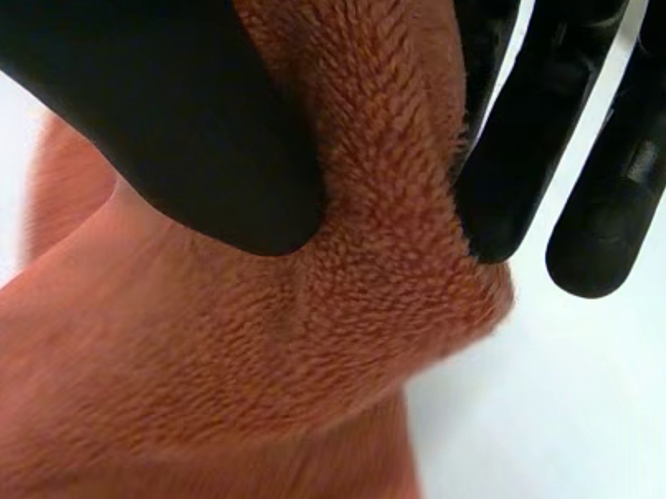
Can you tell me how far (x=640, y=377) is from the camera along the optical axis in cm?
38.6

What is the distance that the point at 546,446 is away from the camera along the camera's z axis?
0.327 meters

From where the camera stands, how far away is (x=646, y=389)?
0.383 meters

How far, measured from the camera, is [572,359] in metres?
0.368

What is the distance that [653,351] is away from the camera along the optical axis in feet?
1.331

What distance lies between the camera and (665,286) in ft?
1.488

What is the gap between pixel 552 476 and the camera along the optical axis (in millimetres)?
319
